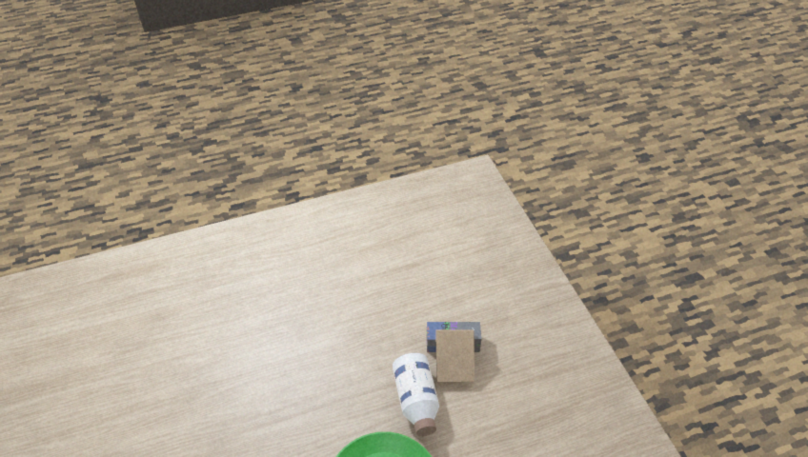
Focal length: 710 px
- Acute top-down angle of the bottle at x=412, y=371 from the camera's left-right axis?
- about 79°
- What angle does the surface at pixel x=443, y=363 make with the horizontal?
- about 37°
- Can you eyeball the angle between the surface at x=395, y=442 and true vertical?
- about 60°
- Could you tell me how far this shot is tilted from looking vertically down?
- about 42°
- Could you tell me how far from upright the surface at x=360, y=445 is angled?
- about 60°
